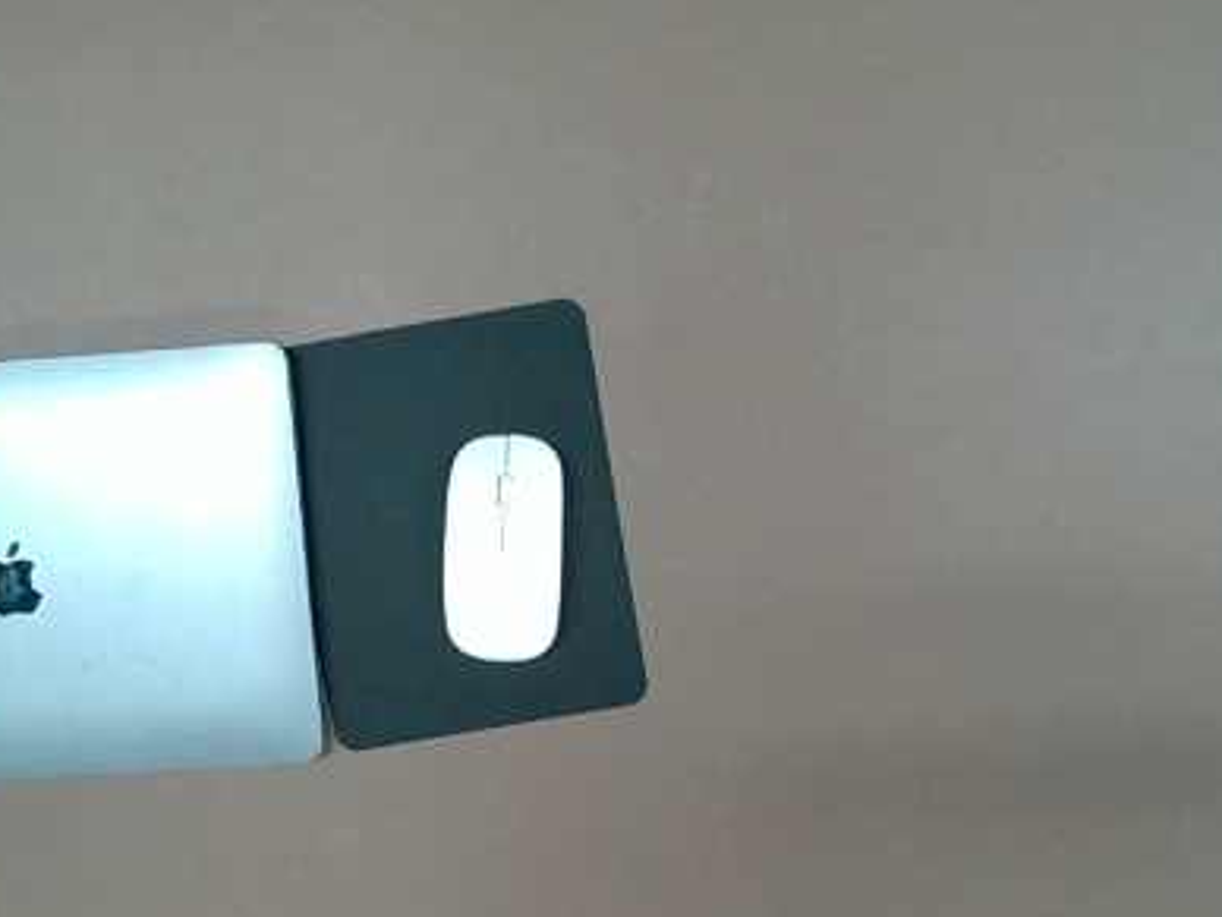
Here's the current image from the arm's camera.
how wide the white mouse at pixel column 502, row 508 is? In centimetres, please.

around 5.8 centimetres

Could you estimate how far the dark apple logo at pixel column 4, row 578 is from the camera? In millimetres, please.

around 612 millimetres

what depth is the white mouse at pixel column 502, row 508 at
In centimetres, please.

around 60.2 centimetres

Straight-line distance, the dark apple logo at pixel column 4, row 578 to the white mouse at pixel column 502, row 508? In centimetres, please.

around 25.4 centimetres

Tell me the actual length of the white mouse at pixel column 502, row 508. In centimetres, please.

around 11.2 centimetres

